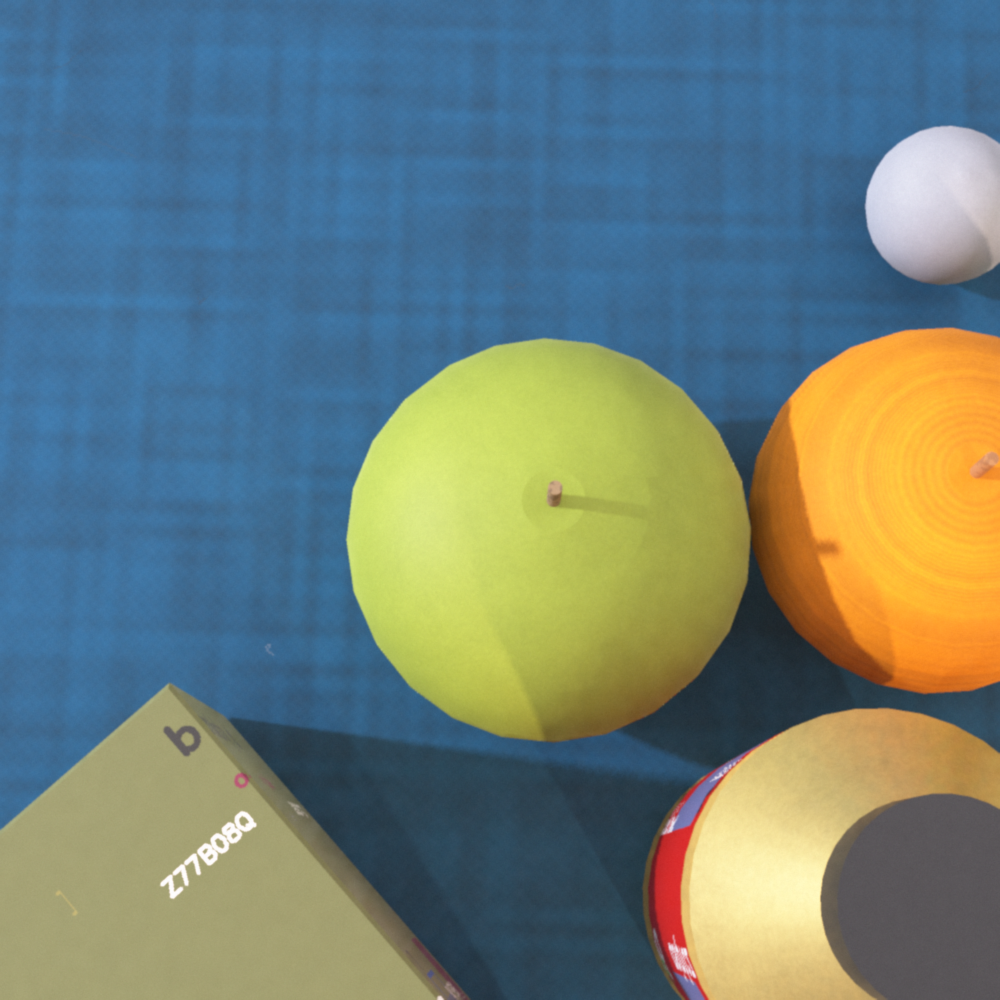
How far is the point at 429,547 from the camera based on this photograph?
12.39 inches

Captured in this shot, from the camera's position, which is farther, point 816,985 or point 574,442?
point 574,442

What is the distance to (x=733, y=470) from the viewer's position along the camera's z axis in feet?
1.09

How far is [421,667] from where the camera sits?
32.5 centimetres

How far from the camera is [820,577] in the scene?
0.33m

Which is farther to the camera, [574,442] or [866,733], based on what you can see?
[574,442]

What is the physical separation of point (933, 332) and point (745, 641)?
8.0 centimetres

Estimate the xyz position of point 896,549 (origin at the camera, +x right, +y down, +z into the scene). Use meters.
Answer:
(0.072, 0.009, 0.319)

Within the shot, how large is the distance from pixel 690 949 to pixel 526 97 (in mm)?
208

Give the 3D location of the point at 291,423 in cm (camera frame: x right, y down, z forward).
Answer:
(-4.6, -1.7, 38.9)

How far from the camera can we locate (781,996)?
0.856 ft

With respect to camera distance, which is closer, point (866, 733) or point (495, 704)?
point (866, 733)

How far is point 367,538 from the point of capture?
0.33 metres

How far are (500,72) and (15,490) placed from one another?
146mm

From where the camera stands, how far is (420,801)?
0.37 m

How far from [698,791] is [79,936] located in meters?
0.12

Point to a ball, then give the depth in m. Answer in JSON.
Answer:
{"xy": [938, 205], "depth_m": 0.366}

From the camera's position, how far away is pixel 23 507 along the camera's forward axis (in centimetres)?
38.5
